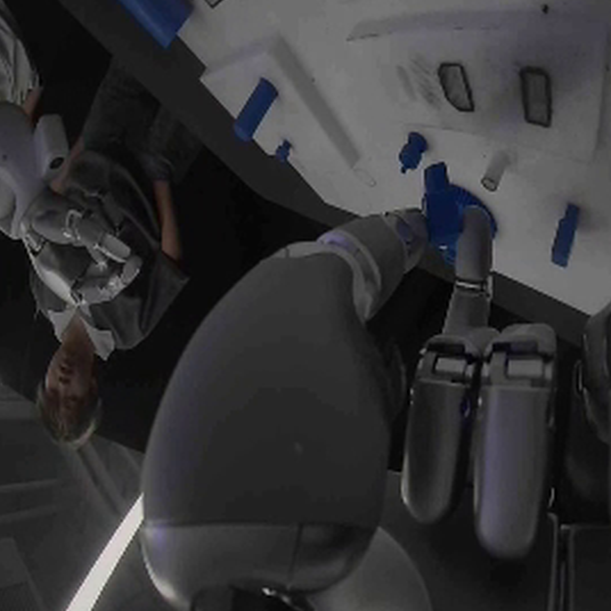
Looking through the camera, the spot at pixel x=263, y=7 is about 16 centimeters away.
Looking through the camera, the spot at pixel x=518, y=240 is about 18 centimeters away.
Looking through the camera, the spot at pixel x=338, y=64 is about 16 centimeters away.
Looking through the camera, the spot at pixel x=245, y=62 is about 20 centimeters away.
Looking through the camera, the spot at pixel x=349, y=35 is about 13 centimeters away.
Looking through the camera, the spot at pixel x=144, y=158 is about 80 centimeters away.
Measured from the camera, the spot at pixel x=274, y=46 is 18 centimeters away.
